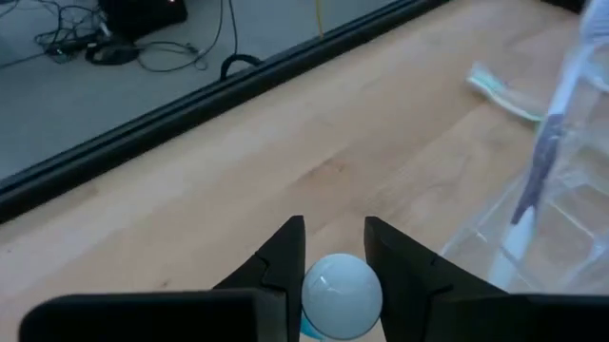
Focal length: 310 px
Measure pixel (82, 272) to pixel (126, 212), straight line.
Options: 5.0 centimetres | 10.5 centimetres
5.0 centimetres
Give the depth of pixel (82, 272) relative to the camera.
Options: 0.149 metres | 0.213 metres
0.213 metres
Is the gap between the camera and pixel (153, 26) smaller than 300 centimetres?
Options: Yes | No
Yes
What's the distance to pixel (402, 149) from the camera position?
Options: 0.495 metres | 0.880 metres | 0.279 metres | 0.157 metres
0.279 metres
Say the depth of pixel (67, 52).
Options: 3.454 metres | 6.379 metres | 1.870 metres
1.870 metres
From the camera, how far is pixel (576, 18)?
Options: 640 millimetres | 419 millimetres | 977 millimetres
419 millimetres
